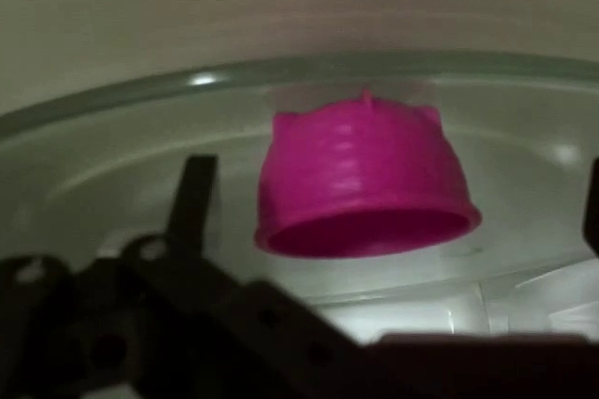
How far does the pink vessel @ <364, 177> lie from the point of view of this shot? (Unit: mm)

165 mm.

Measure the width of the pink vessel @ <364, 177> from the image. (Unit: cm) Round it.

5 cm.

